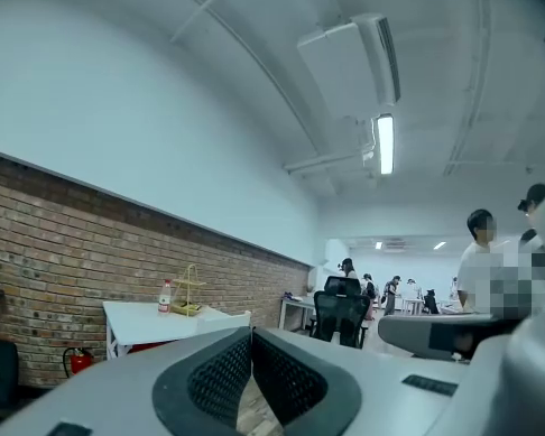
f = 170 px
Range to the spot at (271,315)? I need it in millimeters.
2281 millimeters
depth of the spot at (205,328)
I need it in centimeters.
62.6 centimeters
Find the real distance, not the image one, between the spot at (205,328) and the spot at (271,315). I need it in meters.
1.935 meters
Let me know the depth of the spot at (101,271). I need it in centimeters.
71.7 centimeters
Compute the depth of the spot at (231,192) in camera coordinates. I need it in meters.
1.661 meters
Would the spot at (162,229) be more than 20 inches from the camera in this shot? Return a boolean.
True
